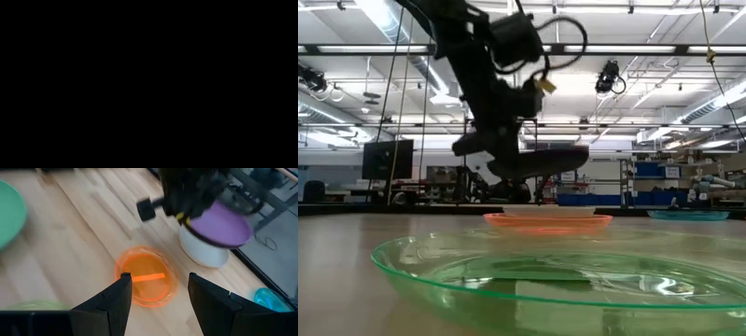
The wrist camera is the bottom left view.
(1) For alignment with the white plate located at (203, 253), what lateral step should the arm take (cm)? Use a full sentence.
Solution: The horizontal offset in the image from the tool tip to the white plate located at (203, 253) is 17.0cm right.
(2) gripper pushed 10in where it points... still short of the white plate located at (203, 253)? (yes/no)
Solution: Yes
